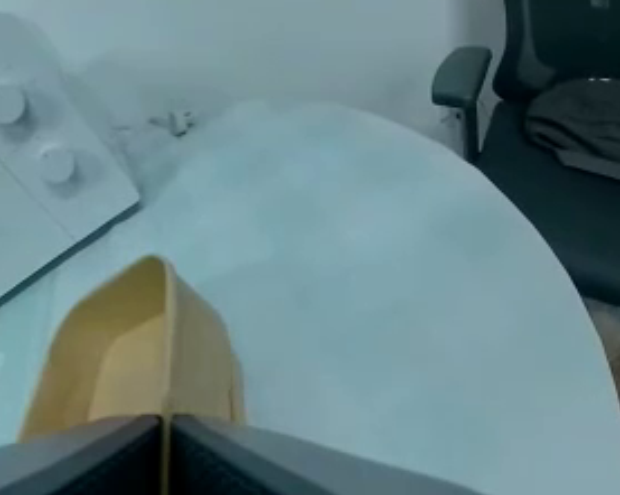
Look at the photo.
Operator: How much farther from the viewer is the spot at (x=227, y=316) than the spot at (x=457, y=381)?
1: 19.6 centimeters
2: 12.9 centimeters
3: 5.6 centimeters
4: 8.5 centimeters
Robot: 3: 5.6 centimeters
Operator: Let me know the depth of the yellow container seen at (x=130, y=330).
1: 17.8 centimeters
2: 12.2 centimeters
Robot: 1: 17.8 centimeters
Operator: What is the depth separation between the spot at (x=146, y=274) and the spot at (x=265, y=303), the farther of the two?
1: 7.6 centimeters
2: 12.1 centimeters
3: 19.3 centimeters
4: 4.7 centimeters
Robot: 1: 7.6 centimeters
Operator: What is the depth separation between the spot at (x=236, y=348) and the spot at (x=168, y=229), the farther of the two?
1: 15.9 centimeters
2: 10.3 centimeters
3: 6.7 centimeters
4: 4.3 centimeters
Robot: 2: 10.3 centimeters
